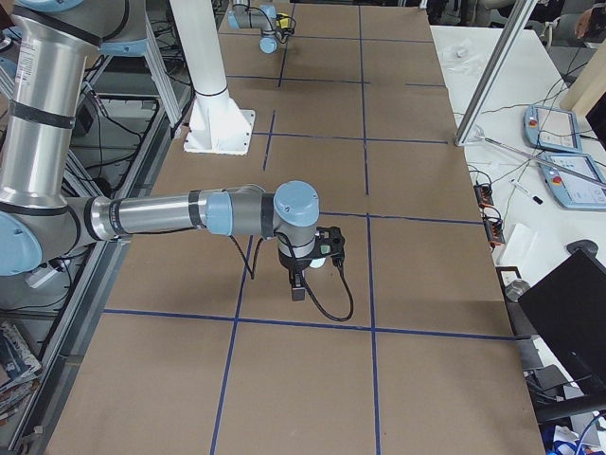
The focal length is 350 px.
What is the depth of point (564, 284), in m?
0.822
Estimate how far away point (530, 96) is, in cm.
181.1
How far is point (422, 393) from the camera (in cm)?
91.2
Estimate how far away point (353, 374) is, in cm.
93.8
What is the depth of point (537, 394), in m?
0.987
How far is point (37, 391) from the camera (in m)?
1.592
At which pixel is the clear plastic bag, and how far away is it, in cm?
(459, 58), 196.2 cm
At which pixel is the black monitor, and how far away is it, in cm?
(569, 306), 82.2 cm
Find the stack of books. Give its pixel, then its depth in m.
(19, 367), 1.525 m
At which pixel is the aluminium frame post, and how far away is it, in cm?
(520, 16), 101.5 cm
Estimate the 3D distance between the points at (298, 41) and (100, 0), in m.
1.560
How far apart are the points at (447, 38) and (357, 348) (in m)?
2.027
